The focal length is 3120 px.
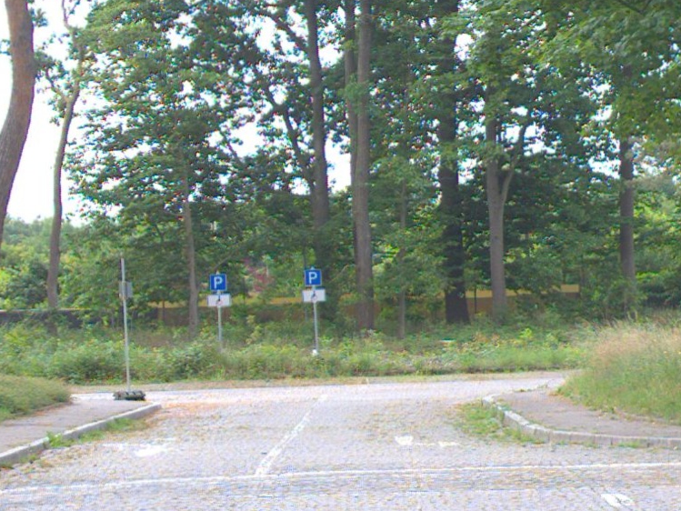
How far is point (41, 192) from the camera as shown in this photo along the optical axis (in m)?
56.4

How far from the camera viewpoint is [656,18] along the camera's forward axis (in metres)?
38.1

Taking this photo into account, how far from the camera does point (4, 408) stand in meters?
45.7

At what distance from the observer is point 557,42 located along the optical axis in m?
41.1

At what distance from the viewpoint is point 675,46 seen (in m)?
38.0
